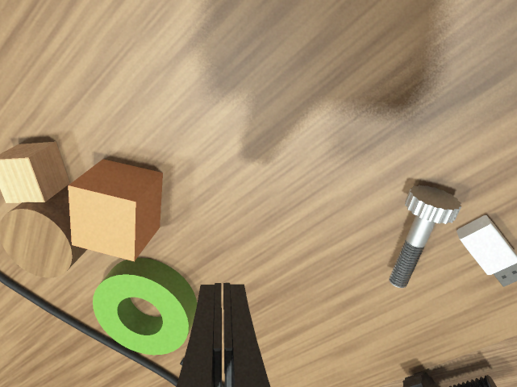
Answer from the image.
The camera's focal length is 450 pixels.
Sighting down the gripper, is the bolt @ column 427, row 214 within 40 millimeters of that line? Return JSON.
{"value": false}
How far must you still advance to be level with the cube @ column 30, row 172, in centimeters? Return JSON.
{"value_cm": 10.9}
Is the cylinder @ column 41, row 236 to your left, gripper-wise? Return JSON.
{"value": true}
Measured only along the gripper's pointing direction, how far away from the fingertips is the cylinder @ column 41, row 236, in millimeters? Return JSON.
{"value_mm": 109}
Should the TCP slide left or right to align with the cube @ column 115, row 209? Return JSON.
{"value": "left"}
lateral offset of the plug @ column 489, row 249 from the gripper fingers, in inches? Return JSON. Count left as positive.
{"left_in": -5.2}
